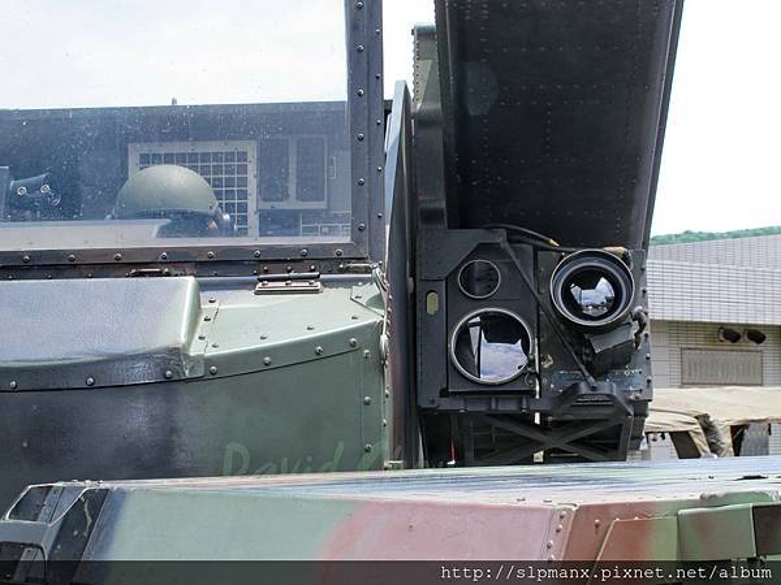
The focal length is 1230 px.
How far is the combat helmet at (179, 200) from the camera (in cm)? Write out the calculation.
Endpoints: (109, 217), (231, 217)
True span ~ 34.5 cm
Apparent span = 231 - 109 = 122 px
Distance from the camera = focal length * true span / apparent span = 1230 * 34.5 / 122 = 347.8 cm
